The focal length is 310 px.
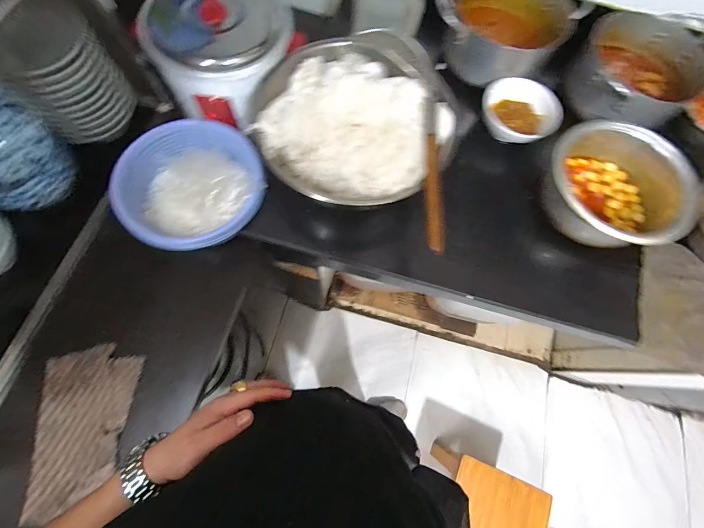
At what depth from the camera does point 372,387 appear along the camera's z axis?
4.263ft

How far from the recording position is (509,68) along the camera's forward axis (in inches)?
28.93

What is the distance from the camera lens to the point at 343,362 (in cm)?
130.2

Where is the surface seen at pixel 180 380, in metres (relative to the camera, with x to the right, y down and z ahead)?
(-0.365, 0.247, 0.651)

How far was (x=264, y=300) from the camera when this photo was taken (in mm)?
1334

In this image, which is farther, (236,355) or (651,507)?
(651,507)

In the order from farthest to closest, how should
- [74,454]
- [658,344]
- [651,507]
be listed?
[651,507] → [658,344] → [74,454]

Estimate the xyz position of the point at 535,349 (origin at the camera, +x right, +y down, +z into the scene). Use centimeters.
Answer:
(83.5, 38.9, 139.5)

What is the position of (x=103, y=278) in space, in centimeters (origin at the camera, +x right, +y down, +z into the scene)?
(-59.2, 3.4, 72.9)

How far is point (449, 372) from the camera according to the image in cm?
136.7

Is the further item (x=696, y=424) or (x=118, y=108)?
(x=696, y=424)

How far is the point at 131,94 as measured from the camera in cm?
76.6

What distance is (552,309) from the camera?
851 millimetres

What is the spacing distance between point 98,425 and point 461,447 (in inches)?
46.40

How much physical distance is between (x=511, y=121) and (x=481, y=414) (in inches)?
44.42

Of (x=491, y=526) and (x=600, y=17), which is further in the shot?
(x=491, y=526)

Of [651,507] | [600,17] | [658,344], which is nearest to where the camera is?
[658,344]

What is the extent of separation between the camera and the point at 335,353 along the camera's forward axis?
1.324m

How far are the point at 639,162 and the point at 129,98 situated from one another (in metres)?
1.209

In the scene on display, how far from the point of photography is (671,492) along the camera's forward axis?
4.111ft

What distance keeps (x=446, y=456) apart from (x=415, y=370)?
0.342 meters

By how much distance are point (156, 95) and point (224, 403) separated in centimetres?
87.8

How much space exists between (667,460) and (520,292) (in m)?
1.173
